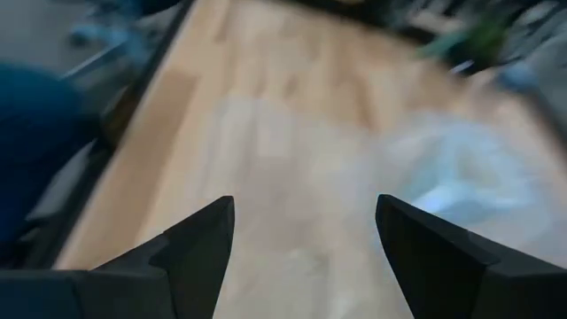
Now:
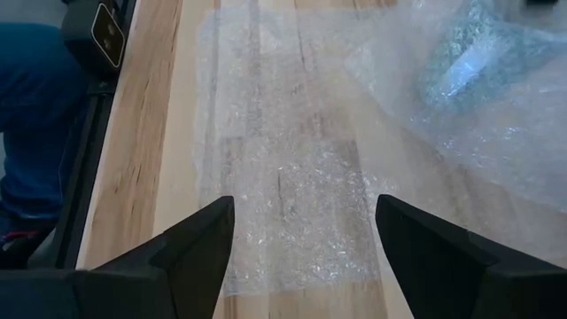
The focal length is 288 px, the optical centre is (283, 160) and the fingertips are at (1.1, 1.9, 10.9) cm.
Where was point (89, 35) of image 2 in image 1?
[99, 115]
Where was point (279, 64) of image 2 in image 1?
[271, 164]
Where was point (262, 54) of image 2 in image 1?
[257, 155]
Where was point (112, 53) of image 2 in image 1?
[114, 131]
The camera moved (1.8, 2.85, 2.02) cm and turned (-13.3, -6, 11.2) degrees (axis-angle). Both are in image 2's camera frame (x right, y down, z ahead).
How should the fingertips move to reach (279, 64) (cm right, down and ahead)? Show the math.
Same point in image 1: (271, 164)
Lens distortion: small
With the camera's turn undone = (271, 164) rotated by (13.3, 6, -11.2) degrees = (296, 96)
Disparity in y = 96 - 64 = 32 px
Pixels from centre = 96 - 160 = -64 px
Depth = (focal length × move down - pixels from centre × move ahead) / disparity = (288 × 2.85 - (-64) × 2.02) / 32 = (820.8 - (-129.28)) / 32 = 950.08 / 32 = 29.7 cm
Right of the camera = (x - centre x) × depth / focal length = (279 - 283) × 29.7 / 288 = -0.4 cm
Down from the camera = (y - centre y) × depth / focal length = (64 - 160) × 29.7 / 288 = -9.9 cm
From the fingertips = (right, down, depth) - fingertips = (-0.4, -9.9, 29.7) - (1.1, 1.9, 10.9) = (-1.5, -11.8, 18.8) cm
Would closing now pinch that exact spot? no
